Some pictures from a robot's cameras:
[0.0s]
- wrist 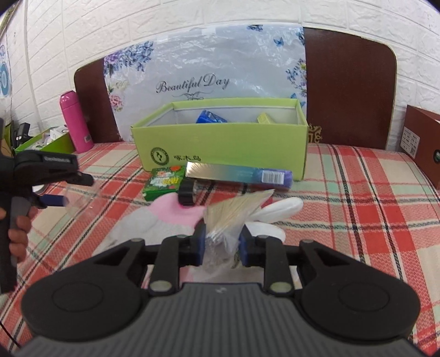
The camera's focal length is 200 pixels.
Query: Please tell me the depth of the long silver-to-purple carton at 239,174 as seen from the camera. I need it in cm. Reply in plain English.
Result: The long silver-to-purple carton at 239,174 sits 26.7 cm from the camera.
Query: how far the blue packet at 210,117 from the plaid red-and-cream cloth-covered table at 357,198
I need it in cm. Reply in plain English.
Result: Between the blue packet at 210,117 and the plaid red-and-cream cloth-covered table at 357,198, the distance is 29.1 cm.
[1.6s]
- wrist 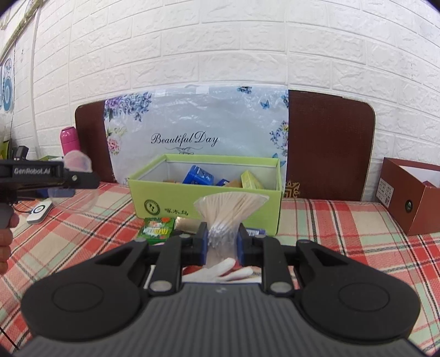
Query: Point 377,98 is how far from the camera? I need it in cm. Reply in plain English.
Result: Point 377,98 sits 34.9 cm from the camera.
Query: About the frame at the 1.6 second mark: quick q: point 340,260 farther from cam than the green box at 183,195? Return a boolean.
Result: False
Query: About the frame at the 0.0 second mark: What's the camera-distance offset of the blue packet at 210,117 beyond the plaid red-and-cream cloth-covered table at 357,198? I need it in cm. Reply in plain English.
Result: The depth of the blue packet at 210,117 exceeds that of the plaid red-and-cream cloth-covered table at 357,198 by 13.0 cm.
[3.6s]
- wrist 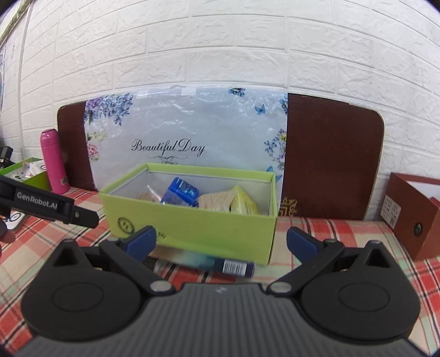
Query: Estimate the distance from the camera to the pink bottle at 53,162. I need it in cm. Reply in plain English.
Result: The pink bottle at 53,162 has a depth from the camera of 44.2 cm.
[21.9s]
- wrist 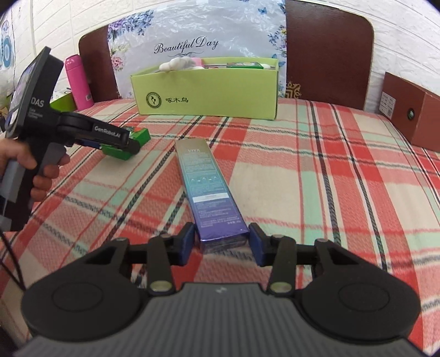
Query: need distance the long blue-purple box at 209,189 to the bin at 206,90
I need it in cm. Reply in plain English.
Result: The segment joining the long blue-purple box at 209,189 and the bin at 206,90 has a length of 22.8 cm.
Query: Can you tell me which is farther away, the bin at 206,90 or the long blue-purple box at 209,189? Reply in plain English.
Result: Between the bin at 206,90 and the long blue-purple box at 209,189, the more distant from the lens is the bin.
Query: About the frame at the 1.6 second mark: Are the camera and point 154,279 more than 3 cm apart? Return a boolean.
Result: True
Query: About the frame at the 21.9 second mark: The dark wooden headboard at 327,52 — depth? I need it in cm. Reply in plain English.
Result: The distance from the camera to the dark wooden headboard at 327,52 is 34.3 cm.
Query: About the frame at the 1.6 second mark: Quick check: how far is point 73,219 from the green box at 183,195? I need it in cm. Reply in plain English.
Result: Measured point to point, point 73,219 and the green box at 183,195 are 28.6 cm apart.
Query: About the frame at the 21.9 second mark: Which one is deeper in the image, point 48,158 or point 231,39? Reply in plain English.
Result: As for point 231,39 and point 48,158, the farther away is point 231,39.
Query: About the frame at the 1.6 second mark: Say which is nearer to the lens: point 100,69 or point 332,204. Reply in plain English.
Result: Out of point 100,69 and point 332,204, closest to the camera is point 332,204.
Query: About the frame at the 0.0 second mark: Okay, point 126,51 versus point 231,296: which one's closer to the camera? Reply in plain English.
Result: Of point 231,296 and point 126,51, the one nearer the lens is point 231,296.
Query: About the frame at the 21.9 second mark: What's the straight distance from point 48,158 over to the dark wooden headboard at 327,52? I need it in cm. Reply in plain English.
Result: The distance of point 48,158 from the dark wooden headboard at 327,52 is about 52.6 cm.
